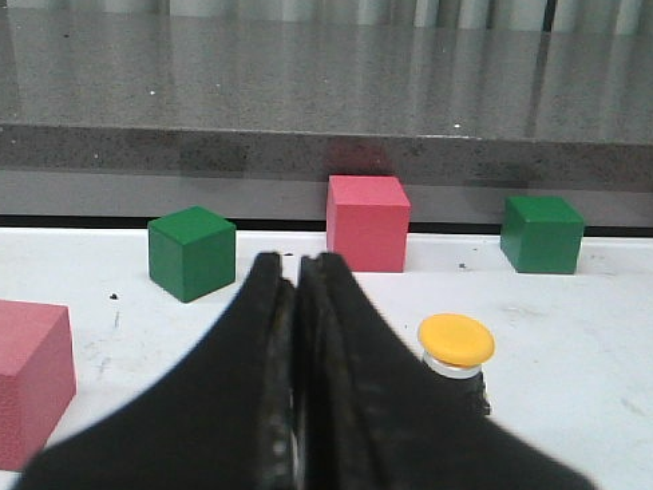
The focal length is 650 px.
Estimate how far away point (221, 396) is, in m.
0.067
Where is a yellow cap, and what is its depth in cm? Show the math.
Location: (455, 340)
Endpoints: (419, 340), (493, 340)
Apparent span = 493 − 419 = 74 px
Physical span ≈ 3.7 cm
Depth = focal length × physical span ÷ apparent span = 650 × 3.7 ÷ 74 = 32.5 cm
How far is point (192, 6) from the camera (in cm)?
114.1
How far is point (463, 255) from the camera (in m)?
0.565
